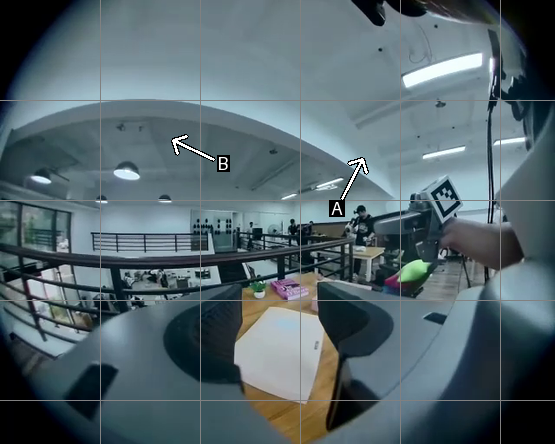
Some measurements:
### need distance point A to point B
15.3 feet

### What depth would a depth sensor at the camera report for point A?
7.6 feet

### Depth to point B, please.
8.6 feet

